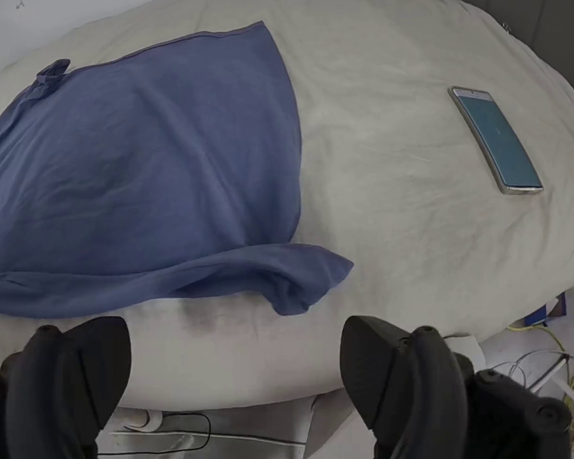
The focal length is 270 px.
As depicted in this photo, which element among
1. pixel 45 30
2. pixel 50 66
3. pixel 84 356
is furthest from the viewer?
pixel 45 30

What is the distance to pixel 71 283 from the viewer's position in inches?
6.78

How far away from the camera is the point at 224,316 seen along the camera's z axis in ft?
0.583

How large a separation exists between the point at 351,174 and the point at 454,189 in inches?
4.13

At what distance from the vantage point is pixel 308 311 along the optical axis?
180mm

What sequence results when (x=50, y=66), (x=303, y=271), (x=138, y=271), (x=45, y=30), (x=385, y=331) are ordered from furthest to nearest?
(x=45, y=30), (x=50, y=66), (x=138, y=271), (x=303, y=271), (x=385, y=331)

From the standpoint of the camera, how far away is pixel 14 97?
35.2 cm

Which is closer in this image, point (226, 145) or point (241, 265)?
point (241, 265)

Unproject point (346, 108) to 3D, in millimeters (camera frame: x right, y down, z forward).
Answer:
(68, -128, 266)

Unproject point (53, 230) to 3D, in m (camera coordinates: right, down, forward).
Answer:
(-0.232, 0.007, 0.196)

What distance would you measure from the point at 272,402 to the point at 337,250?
0.388ft

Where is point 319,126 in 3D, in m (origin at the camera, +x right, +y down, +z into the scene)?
(0.035, -0.102, 0.253)

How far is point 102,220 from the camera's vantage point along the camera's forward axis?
0.672ft

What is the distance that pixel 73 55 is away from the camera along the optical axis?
0.423 metres

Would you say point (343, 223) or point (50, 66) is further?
point (50, 66)

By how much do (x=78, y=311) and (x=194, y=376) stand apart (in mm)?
109

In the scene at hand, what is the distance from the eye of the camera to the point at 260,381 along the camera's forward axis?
164 mm

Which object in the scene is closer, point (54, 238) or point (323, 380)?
point (323, 380)

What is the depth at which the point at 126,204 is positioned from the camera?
0.214 metres

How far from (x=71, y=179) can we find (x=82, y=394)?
278mm

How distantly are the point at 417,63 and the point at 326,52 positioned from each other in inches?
5.45

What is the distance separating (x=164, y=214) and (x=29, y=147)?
304mm

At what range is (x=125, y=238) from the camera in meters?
0.198
